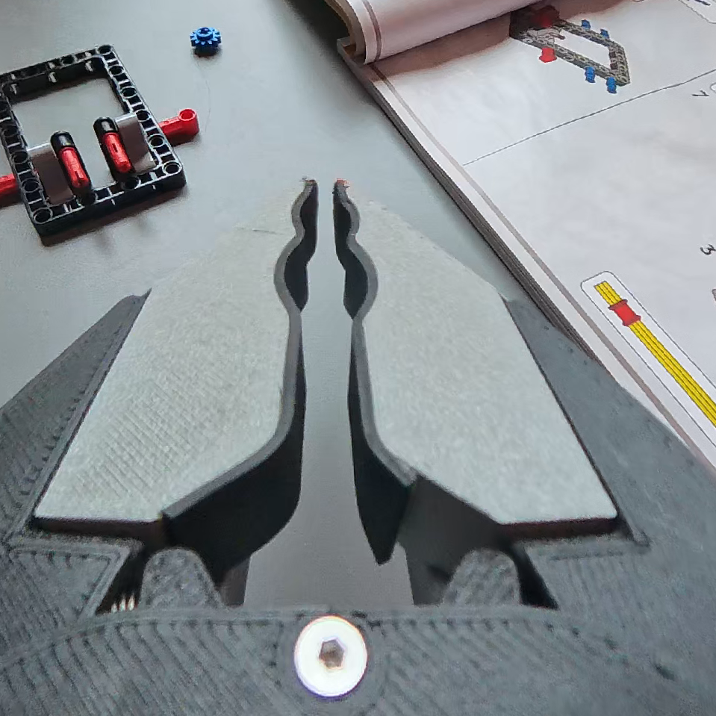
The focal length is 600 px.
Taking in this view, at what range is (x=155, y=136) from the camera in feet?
0.711

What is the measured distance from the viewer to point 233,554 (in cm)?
7.6

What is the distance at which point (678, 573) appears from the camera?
0.220ft

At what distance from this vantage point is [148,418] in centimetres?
7.7

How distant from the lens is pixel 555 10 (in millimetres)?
272

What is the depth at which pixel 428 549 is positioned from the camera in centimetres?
7.7

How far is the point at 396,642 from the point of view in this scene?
0.057 metres
